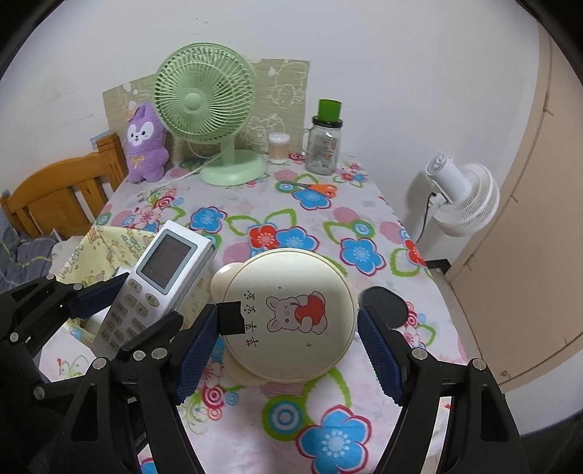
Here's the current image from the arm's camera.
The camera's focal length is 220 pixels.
### Is it the spot at x=290, y=131 or the spot at x=144, y=141 that's closer to the camera?
the spot at x=144, y=141

### Which one is more in the foreground, the spot at x=298, y=432 or the spot at x=257, y=177?
the spot at x=298, y=432

### I'd like the distance from the camera to the spot at x=284, y=370. No need to be exact.
0.10 m

### how much behind the spot at x=122, y=309 is the spot at x=126, y=121
No need to be exact.
0.33 m

### Find the distance between the spot at x=257, y=177 and the spot at x=298, y=432. No need to be exact.
0.50 m

